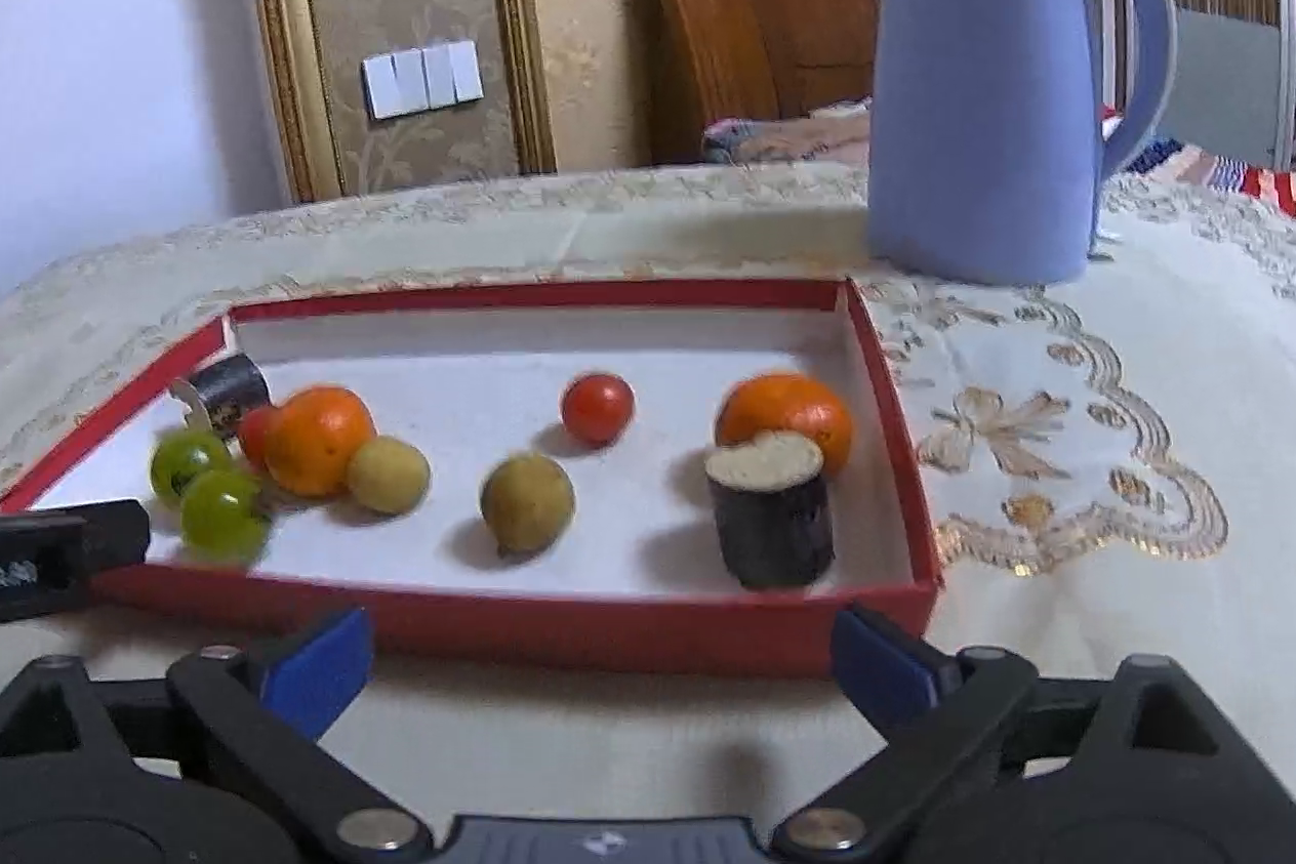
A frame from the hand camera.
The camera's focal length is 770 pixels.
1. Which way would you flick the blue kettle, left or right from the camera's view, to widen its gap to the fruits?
Right.
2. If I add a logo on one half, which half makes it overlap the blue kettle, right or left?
Right.
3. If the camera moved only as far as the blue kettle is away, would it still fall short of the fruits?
No.
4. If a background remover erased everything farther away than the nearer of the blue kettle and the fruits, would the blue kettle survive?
No.
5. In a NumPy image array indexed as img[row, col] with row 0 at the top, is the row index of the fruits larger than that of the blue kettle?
Yes.
